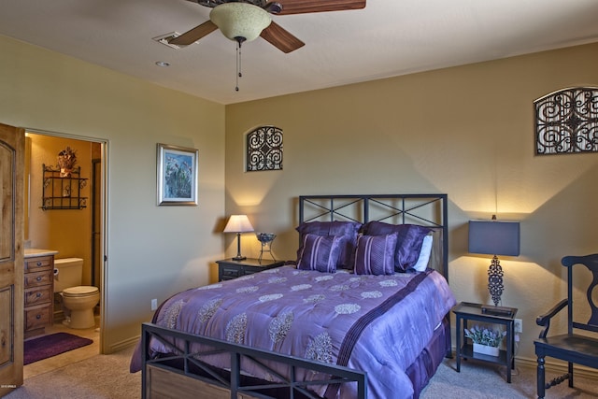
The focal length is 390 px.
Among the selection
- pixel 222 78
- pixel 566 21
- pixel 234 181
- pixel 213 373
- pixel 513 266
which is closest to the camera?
pixel 213 373

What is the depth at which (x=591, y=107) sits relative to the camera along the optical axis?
3.22 m

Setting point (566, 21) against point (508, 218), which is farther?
point (508, 218)

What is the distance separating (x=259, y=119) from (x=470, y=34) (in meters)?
2.69

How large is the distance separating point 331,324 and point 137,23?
8.27ft

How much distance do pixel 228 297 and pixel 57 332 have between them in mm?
3078

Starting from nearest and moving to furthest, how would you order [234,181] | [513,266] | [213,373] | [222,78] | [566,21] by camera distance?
[213,373]
[566,21]
[513,266]
[222,78]
[234,181]

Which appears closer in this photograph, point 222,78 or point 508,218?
point 508,218

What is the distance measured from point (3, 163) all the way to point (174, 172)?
5.65ft

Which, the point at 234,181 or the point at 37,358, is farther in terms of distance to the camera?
the point at 234,181

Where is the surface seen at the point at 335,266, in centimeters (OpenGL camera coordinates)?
(34, -63, -360)

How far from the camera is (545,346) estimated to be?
2.67m

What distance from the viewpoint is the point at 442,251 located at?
3.74 meters

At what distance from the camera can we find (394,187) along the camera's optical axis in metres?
4.03

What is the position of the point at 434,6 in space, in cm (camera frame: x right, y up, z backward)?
(90, 129, -258)

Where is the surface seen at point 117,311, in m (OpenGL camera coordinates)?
(-1.81, -1.12, -3.87)

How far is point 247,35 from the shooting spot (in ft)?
6.74

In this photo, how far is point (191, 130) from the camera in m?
4.73

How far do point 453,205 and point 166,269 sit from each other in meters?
3.15

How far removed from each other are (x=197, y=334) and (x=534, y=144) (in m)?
3.16

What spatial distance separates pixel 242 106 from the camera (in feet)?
16.7

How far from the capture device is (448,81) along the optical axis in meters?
3.78

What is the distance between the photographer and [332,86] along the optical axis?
14.4ft
